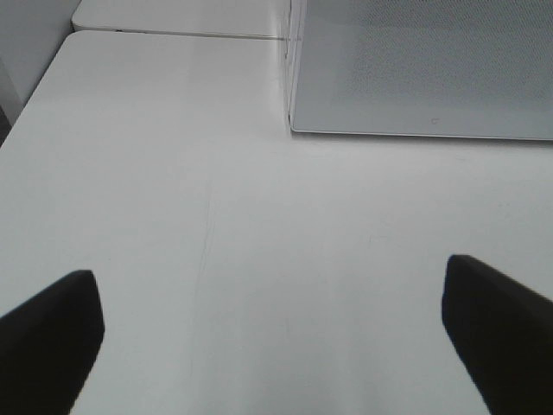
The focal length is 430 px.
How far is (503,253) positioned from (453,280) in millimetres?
374

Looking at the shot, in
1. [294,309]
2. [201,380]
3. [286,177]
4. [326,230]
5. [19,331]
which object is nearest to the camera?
[19,331]

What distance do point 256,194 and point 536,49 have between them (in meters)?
0.337

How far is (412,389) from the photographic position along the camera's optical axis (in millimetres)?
347

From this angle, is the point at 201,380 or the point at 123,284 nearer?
the point at 201,380

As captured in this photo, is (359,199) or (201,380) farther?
(359,199)

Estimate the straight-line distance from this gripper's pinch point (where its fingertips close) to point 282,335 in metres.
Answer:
0.269

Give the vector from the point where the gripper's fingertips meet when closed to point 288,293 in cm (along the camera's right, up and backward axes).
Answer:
(1.3, -6.7, -27.9)

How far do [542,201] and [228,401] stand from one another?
40.0cm

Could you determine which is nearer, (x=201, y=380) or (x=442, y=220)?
(x=201, y=380)

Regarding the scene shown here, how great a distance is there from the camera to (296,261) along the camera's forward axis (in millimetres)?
424

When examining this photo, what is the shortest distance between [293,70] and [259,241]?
20.5cm

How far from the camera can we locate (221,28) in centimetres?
74.0

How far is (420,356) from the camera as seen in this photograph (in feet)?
1.200

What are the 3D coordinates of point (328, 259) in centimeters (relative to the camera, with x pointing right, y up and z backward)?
(5.4, -7.1, -42.7)

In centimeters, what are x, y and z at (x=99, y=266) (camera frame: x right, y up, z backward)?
(-16.8, -7.5, -41.3)

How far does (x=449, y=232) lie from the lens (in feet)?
1.493

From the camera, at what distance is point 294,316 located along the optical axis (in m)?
0.385

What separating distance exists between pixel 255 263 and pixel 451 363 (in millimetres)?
193

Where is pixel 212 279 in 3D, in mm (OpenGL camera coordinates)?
(-60, -87, -407)

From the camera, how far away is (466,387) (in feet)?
1.149

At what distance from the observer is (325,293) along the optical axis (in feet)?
1.319

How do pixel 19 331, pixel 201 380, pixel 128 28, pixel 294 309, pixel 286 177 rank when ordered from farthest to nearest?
pixel 128 28
pixel 286 177
pixel 294 309
pixel 201 380
pixel 19 331

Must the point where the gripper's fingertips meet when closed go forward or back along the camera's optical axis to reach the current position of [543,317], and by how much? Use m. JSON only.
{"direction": "back", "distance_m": 0.036}

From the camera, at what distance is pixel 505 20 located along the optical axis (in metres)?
0.435

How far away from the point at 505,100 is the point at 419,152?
111 millimetres

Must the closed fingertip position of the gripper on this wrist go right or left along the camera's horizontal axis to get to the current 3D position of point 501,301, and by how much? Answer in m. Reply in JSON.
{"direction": "right", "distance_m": 0.050}
